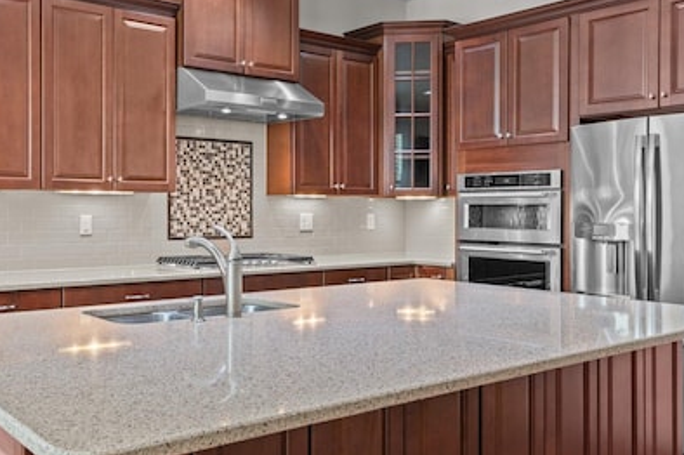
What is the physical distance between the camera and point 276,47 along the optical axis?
4.46 metres

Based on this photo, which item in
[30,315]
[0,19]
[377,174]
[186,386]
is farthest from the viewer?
[377,174]

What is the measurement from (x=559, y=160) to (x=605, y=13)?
867 millimetres

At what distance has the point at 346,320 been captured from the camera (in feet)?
7.25

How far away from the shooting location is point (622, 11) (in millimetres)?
4109

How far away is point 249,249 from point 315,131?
0.92 meters

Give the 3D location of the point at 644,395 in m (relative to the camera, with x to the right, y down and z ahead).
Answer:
(0.98, 0.55, 2.49)

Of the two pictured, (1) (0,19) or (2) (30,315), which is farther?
(1) (0,19)

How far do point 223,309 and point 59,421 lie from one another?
1.43 metres

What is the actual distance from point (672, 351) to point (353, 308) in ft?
3.60

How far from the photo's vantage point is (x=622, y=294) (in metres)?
4.01

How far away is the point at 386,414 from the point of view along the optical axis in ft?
5.70

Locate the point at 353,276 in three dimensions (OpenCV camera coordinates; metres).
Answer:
(0.07, 0.32, 4.70)

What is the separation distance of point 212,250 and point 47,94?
1.82 meters

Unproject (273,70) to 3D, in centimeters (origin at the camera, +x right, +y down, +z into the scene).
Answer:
(-43, -98, 444)

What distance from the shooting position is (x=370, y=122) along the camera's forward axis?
5221 millimetres

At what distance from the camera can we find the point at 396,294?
287 centimetres

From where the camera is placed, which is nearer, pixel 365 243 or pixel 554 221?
pixel 554 221

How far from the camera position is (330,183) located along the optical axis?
500cm

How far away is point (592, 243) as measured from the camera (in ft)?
13.6

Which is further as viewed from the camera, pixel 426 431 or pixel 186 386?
pixel 426 431

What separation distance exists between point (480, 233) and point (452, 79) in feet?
3.74

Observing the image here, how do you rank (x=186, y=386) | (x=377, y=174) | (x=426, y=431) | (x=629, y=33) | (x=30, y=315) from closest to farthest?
(x=186, y=386) → (x=426, y=431) → (x=30, y=315) → (x=629, y=33) → (x=377, y=174)
